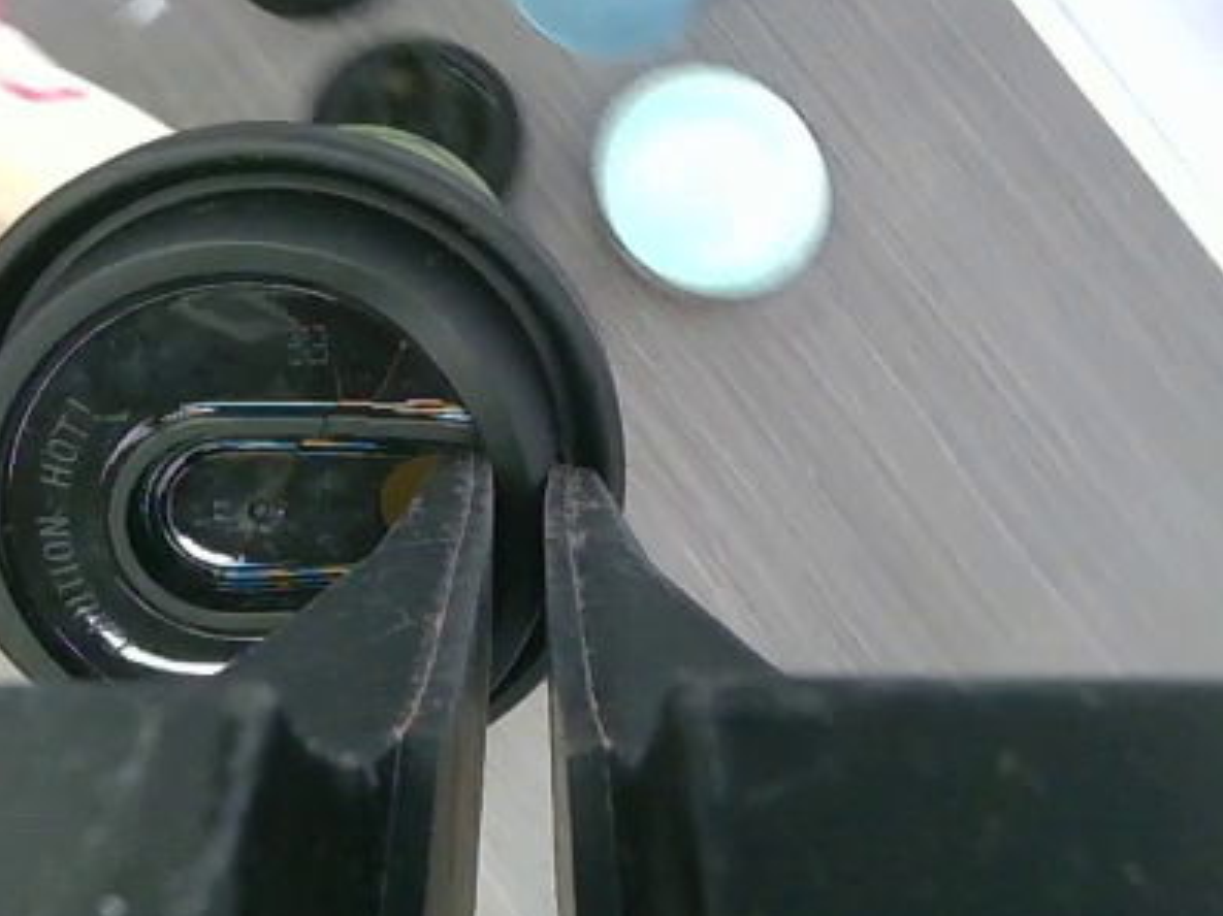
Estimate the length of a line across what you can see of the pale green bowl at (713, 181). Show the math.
Real span ≈ 11.4 cm
Opposite edges: (592, 181), (831, 181)
Span in pixels = 831 - 592 = 239 px
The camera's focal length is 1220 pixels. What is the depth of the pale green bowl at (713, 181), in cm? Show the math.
Depth = focal length × real span / span in pixels = 1220 × 11.4 / 239 = 58.2 cm
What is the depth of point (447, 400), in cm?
14.5
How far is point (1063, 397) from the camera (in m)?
0.630
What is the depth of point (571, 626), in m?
0.092
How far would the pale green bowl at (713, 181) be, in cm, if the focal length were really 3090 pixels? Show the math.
Depth = focal length × real span / span in pixels = 3090 × 11.4 / 239 = 147.4 cm
